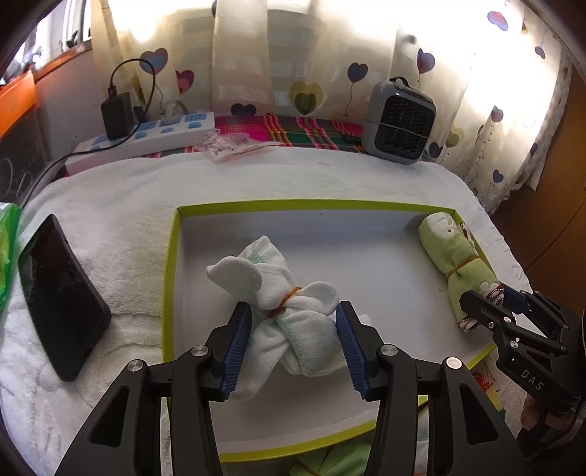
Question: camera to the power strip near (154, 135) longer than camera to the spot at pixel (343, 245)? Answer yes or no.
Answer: Yes.

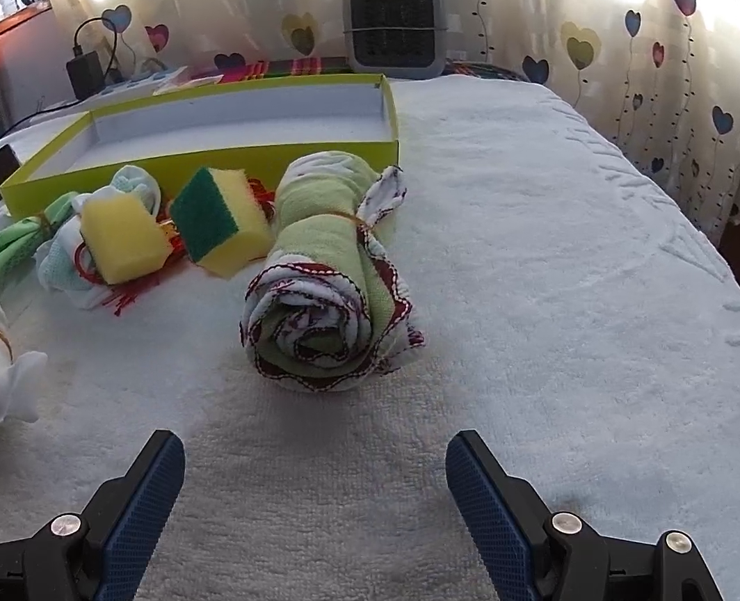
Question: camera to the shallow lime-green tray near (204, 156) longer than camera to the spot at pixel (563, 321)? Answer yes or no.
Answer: Yes.

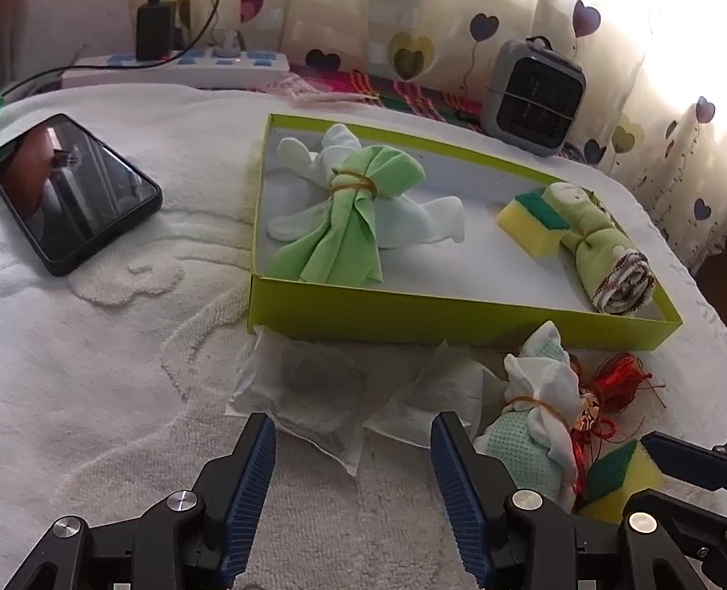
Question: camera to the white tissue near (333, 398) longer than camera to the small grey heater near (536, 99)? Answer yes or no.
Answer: No.

